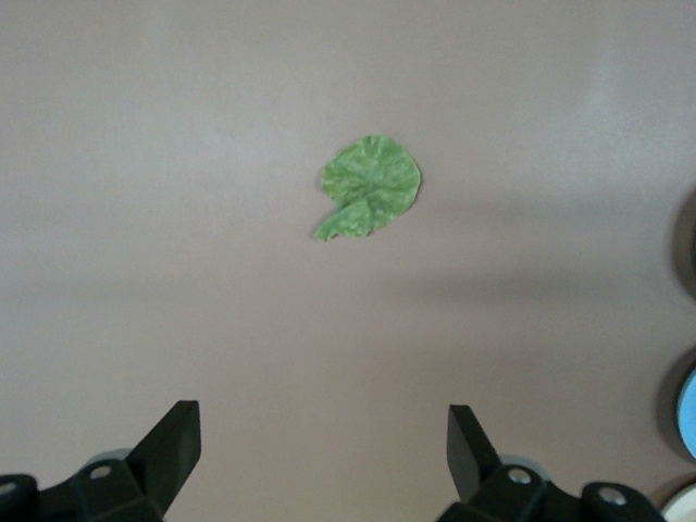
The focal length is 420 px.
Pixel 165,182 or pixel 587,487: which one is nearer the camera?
pixel 587,487
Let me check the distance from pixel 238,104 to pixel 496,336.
433 millimeters
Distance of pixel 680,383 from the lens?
542 millimeters
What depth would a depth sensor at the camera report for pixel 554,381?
552 millimeters
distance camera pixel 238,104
505 millimeters
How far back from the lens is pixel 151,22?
492 millimeters
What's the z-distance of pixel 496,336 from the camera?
544 millimeters
